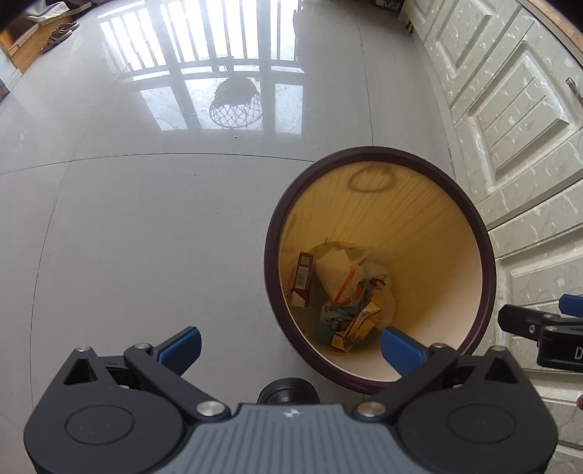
(1) Which one is deeper in the image, the red-brown carton at x=302, y=279 or the round waste bin at x=488, y=269?
Solution: The red-brown carton.
(2) Find the depth of the surface at x=136, y=112. Write numbers in words.
Solution: Fifty-seven centimetres.
(3) What's the camera's distance to the surface at x=417, y=103? Write numbers in words.
Solution: Sixty-two centimetres.
